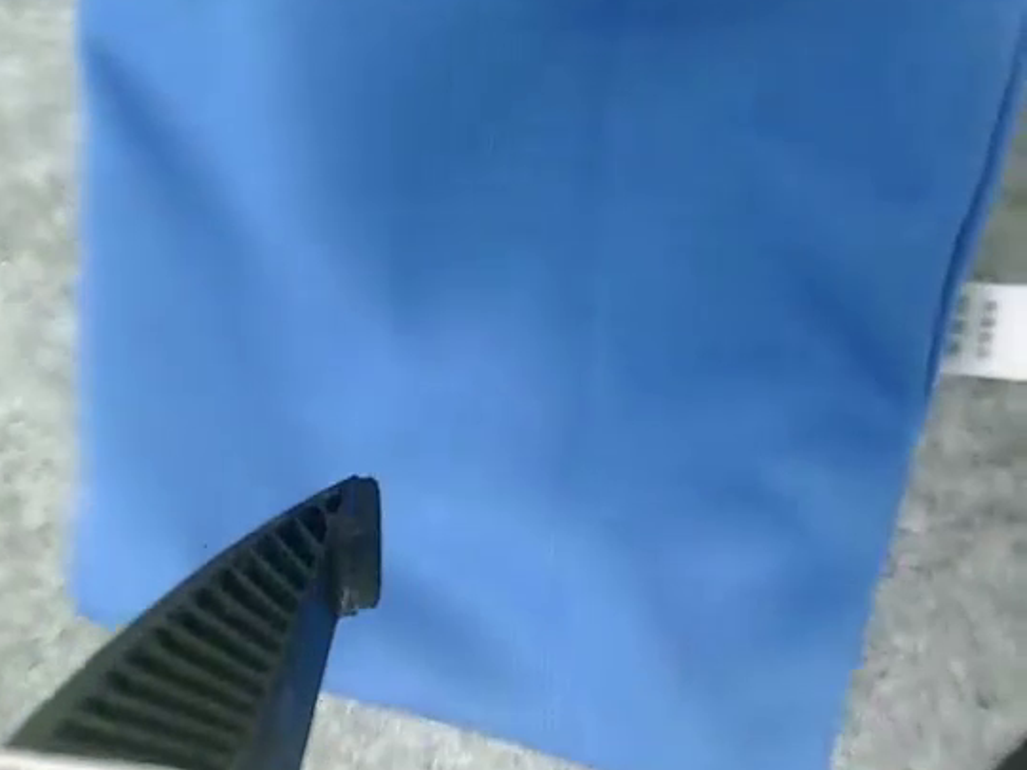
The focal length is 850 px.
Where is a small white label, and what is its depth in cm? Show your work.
Position in the image: (989, 330)
Opposite edges: (983, 376), (987, 283)
Span in pixels = sqrt((987 - 983)^2 + (376 - 283)^2) = 93 px
True span ≈ 1.6 cm
Depth = focal length * true span / span in pixels = 850 * 1.6 / 93 = 14.6 cm
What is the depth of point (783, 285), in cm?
14.9
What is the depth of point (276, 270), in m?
0.172
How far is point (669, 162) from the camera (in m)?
0.149
